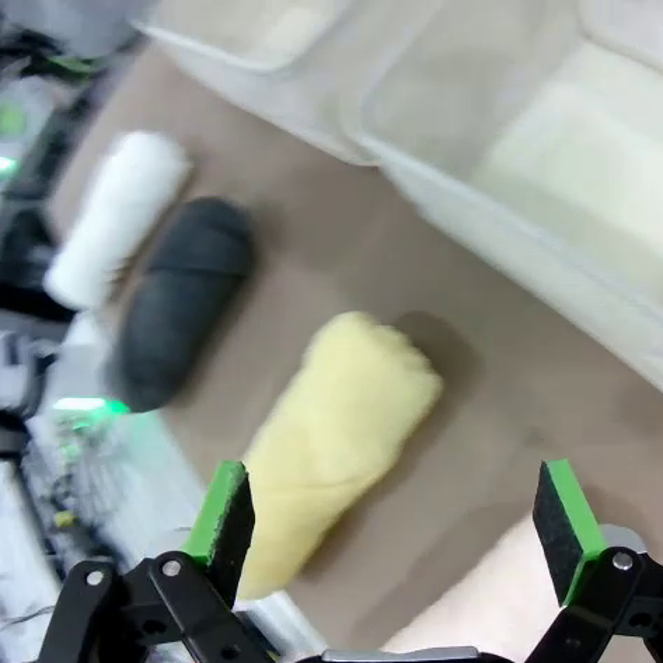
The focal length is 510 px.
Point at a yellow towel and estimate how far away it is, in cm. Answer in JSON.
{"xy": [365, 388], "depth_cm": 30.4}
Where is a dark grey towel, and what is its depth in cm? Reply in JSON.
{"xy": [202, 260], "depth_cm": 39.1}
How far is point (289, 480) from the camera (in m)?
0.310
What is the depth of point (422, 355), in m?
0.362
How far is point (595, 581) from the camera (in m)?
0.087
